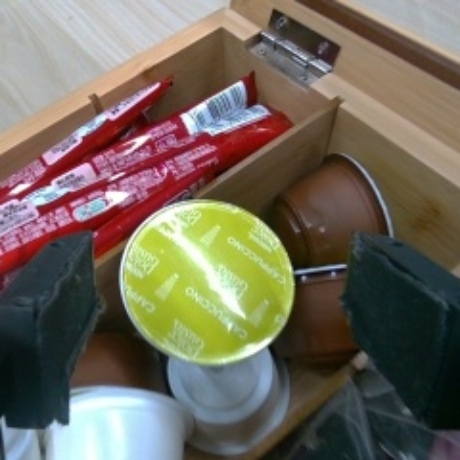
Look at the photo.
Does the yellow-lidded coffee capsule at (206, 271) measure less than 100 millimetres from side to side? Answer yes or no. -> Yes.
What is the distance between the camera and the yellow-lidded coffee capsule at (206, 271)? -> Roughly 12.6 centimetres.
